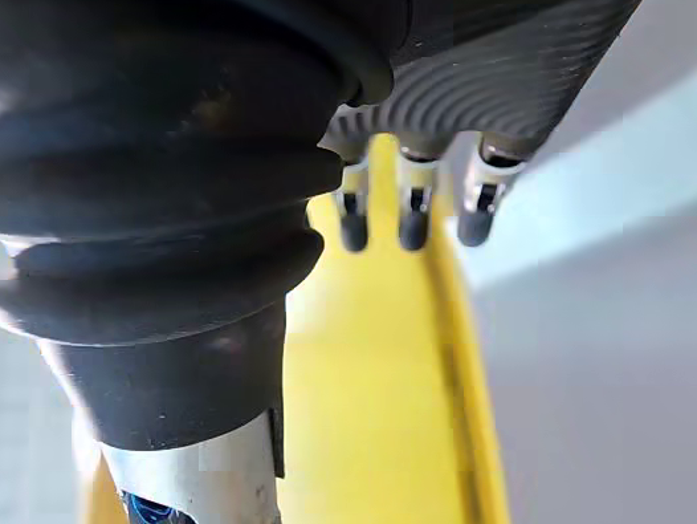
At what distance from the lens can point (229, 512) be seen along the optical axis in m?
0.088

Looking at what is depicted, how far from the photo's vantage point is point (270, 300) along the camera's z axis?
0.220 feet

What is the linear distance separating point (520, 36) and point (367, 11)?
3.0cm

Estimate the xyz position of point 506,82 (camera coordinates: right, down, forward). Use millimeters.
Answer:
(31, -34, 80)

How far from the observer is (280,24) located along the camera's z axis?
4.7 centimetres

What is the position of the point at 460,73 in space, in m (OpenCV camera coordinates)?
(0.021, -0.034, 0.076)

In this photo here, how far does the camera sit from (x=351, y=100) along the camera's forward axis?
2.68 inches

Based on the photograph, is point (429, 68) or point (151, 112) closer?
point (151, 112)

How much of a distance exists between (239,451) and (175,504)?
0.018 metres

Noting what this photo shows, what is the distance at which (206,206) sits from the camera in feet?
0.163

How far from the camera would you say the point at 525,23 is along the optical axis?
2.53 inches

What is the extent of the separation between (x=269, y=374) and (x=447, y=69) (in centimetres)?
6.8

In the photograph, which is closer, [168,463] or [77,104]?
[77,104]

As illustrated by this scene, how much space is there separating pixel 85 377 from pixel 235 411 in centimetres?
2.7

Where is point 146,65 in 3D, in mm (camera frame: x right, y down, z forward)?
(-20, -20, 43)

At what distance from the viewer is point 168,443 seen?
0.247ft

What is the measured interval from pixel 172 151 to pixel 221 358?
3.9cm

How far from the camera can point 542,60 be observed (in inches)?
2.90

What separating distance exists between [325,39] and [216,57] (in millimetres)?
13

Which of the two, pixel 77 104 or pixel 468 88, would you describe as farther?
pixel 468 88

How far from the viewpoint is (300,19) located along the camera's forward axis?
1.80 inches
